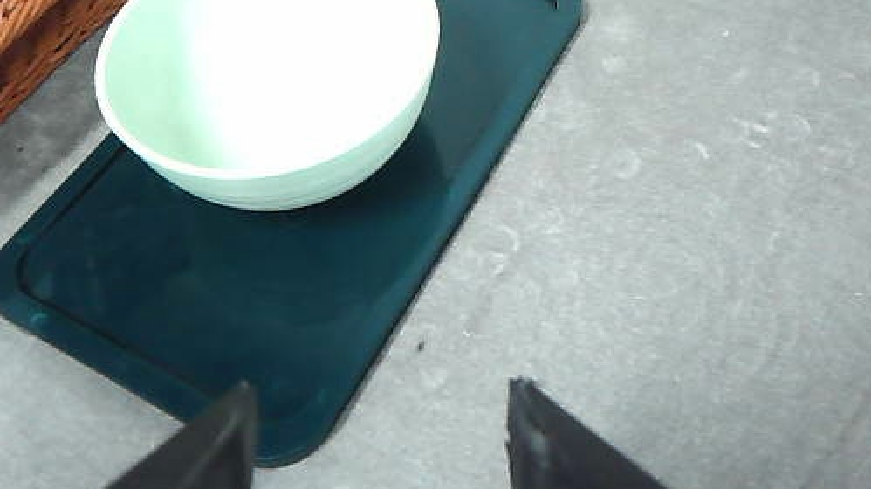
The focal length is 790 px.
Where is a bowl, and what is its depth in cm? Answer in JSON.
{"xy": [264, 72], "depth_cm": 35.4}
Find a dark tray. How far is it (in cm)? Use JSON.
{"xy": [185, 296], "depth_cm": 31.4}
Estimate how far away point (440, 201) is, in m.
0.32
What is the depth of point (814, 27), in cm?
35.7
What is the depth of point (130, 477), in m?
0.09
